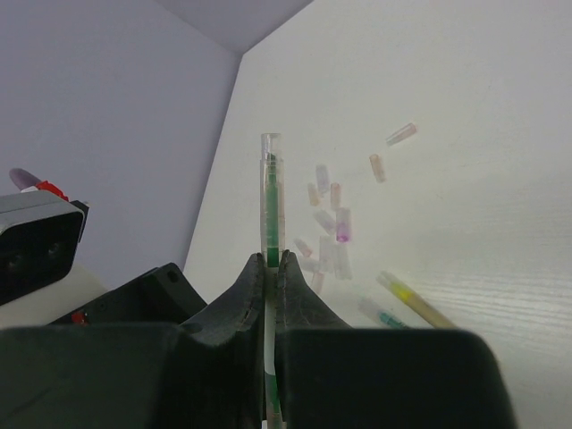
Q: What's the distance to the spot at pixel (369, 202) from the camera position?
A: Looks like 383 millimetres.
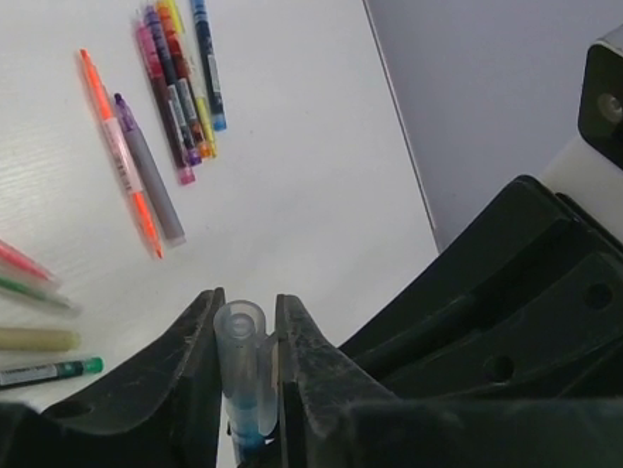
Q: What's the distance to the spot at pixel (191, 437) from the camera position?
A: Looks like 80 millimetres.
